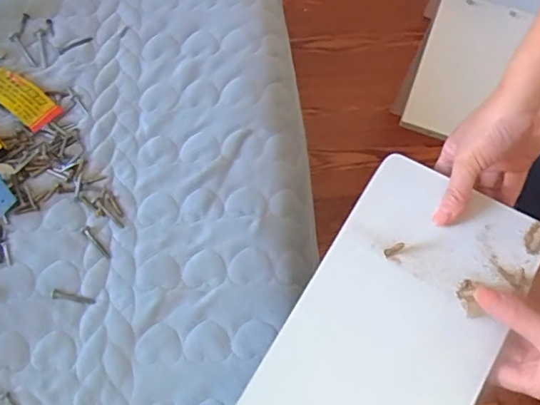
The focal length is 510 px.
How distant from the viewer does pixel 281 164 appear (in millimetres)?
521

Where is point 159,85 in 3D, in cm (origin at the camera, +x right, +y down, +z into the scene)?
(-12.1, -12.7, 54.7)

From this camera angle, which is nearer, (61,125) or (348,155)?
(61,125)

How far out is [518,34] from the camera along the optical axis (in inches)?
30.17

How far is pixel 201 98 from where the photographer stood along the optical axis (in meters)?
0.537

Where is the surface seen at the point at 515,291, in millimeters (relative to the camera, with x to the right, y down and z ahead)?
(190, 69, 406)

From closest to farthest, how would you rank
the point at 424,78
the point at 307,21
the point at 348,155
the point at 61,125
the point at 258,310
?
the point at 258,310, the point at 61,125, the point at 424,78, the point at 348,155, the point at 307,21

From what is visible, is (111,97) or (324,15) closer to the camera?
(111,97)

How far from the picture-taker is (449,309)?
40.9 cm

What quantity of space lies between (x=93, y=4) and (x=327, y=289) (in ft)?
1.389

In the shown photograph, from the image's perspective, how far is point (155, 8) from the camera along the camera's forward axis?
0.582m

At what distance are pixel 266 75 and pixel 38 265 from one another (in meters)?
0.306

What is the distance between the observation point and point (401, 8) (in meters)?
1.143

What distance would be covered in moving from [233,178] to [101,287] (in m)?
0.163

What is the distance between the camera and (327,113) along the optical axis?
1060 millimetres

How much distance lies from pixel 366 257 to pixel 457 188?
0.090 meters

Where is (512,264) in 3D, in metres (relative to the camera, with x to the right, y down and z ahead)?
(0.191, 0.049, 0.413)

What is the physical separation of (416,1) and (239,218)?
0.871 meters

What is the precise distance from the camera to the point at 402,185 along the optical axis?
44.1 cm

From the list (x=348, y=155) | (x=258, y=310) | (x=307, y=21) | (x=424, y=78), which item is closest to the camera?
(x=258, y=310)

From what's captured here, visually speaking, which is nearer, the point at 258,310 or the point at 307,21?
the point at 258,310

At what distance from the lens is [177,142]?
20.43 inches

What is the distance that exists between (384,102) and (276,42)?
53.0 cm
